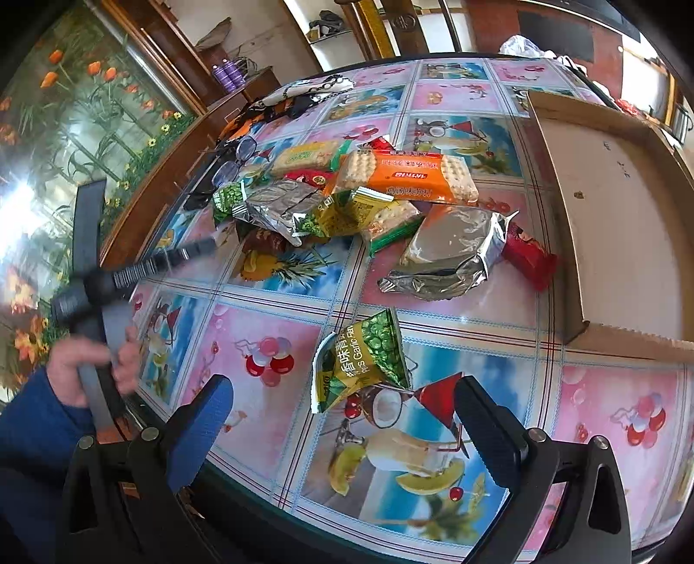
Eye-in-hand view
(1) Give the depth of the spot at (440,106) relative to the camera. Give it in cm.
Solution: Maybe 28.0cm.
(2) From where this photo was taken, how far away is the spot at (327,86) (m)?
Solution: It's about 0.383m away.
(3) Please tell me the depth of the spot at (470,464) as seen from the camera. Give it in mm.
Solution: Depth: 122mm.
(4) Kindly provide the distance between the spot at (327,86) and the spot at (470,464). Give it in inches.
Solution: About 22.5in.
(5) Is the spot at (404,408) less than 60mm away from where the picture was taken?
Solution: no
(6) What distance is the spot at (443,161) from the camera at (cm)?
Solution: 19.4cm or so.
